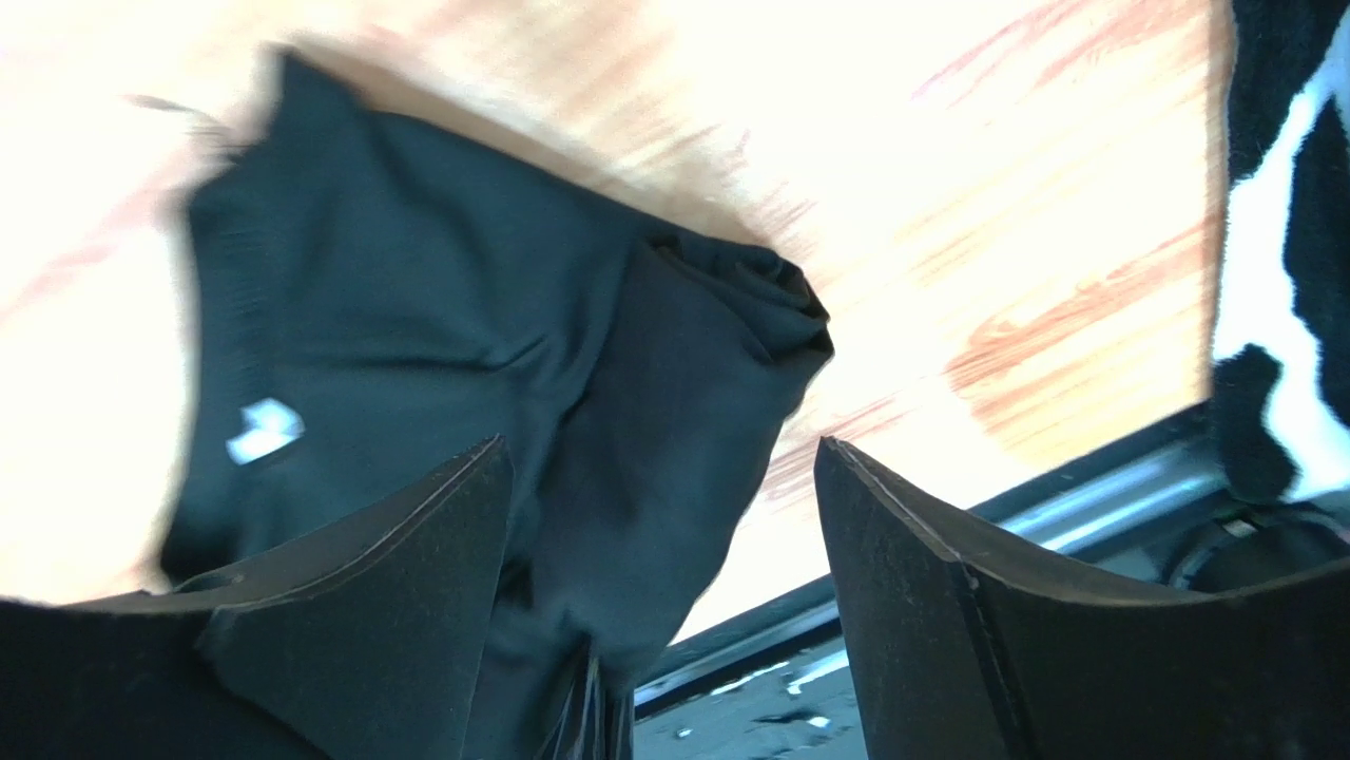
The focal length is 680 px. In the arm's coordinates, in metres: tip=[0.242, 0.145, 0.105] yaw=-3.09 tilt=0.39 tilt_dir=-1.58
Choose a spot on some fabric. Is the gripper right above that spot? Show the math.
Fabric: pixel (451, 304)
Where the gripper would land: (660, 318)
Offset right in the image ≈ -0.070 m
Offset up in the image ≈ 0.002 m
Image right, in the arm's axes = (cos(yaw), sin(yaw)) = (cos(-3.09), sin(-3.09)) = (-0.999, -0.052)
Image up, in the arm's axes = (-sin(yaw), cos(yaw)) = (0.052, -0.999)
Move = offset right × image right + offset up × image up = -0.070 × (-0.999, -0.052) + 0.002 × (0.052, -0.999) = (0.070, 0.002) m
Goal = tip + move = (0.242, 0.145) + (0.070, 0.002) = (0.312, 0.147) m
Length of the move = √(0.070² + 0.002²) = 0.070 m
Lined up (within 0.02 m)? 0.070 ≥ 0.02, so no
